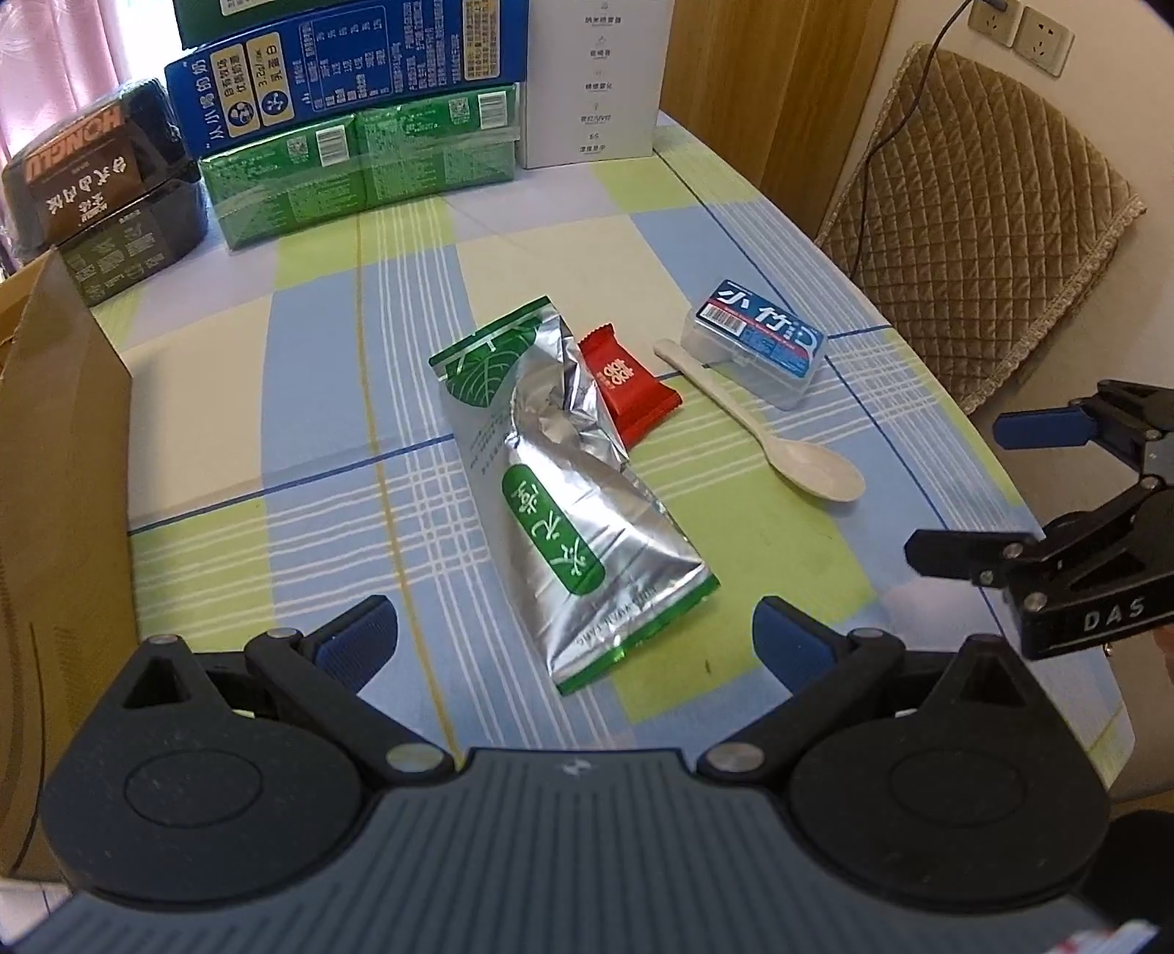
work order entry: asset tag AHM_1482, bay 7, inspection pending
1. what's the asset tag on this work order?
the asset tag is AHM_1482.
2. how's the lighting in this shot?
fairly bright, looks like daylight indoors
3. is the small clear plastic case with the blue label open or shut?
it looks shut.
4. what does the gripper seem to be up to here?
it seems to be reaching toward small items on a table, probably to pick one up.
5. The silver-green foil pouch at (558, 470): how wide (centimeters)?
Approx. 7 centimeters
